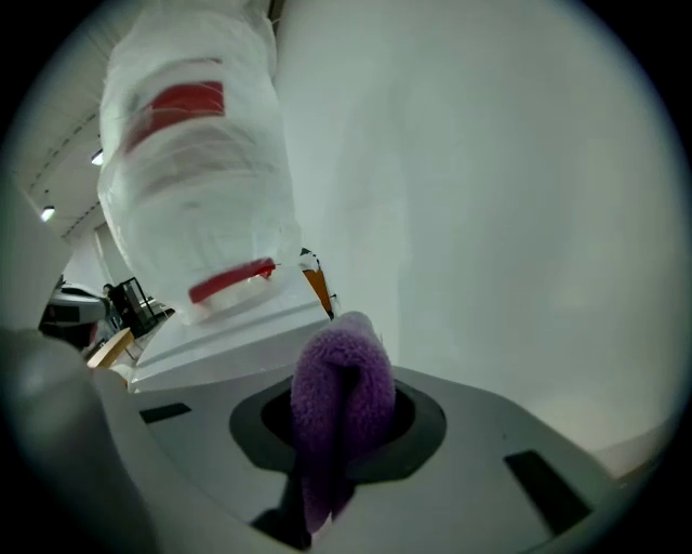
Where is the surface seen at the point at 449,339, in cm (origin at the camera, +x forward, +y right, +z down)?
(33.8, 24.8, 14.7)

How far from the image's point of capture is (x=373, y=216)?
462mm

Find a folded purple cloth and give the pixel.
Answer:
(342, 391)

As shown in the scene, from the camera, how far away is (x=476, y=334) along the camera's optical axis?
264 millimetres

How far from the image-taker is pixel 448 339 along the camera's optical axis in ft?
1.116

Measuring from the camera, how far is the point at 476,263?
23.4 centimetres

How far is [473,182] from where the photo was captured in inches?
7.54

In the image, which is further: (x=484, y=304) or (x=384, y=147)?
(x=384, y=147)

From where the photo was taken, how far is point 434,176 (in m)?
0.249

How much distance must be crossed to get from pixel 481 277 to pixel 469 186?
15.1cm

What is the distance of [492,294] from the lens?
21.9cm

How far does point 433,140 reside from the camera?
21.6cm

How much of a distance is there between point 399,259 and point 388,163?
24.0 cm

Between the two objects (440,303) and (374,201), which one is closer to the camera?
(440,303)

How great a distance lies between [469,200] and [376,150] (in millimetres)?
268

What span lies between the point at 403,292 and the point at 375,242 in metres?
0.175

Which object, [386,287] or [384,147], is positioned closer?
[384,147]

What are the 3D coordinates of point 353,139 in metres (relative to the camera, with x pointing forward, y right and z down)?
(0.403, 0.023, -0.417)
